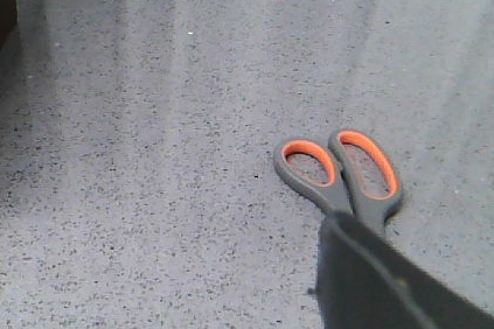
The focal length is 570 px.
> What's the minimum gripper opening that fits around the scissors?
8.1 cm
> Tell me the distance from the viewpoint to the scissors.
35.5 cm
